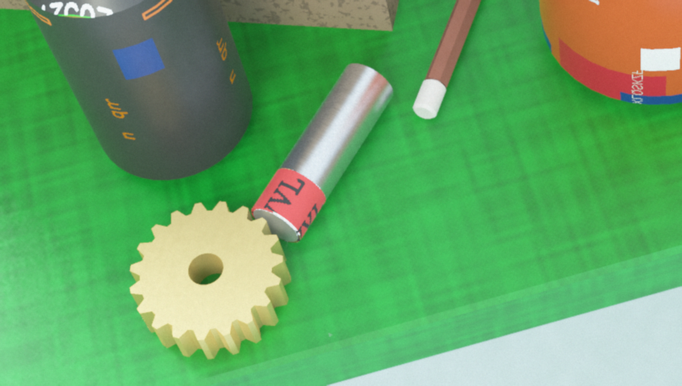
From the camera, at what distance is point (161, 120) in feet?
1.873

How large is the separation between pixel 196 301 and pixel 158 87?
7.7cm

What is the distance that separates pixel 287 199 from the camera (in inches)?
22.61

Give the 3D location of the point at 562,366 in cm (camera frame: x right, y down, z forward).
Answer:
(16.9, 13.2, 122.1)

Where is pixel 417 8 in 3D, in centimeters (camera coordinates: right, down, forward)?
(3.1, -7.3, 63.5)

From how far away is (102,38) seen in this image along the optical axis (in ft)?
1.732

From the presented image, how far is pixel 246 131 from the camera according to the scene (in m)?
0.618

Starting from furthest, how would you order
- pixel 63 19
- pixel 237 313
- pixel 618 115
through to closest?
pixel 618 115
pixel 237 313
pixel 63 19

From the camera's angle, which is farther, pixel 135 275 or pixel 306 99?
pixel 306 99

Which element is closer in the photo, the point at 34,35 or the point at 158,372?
the point at 158,372

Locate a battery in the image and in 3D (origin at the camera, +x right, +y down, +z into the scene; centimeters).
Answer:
(323, 152), at (-0.6, -1.5, 58.3)

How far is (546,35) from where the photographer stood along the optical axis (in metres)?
0.605

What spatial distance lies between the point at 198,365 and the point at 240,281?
0.034 m

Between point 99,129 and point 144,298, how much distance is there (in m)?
0.067

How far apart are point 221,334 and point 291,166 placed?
6.8 cm

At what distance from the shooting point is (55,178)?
62.0 cm

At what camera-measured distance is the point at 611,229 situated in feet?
1.872

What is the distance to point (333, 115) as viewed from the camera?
0.589 meters
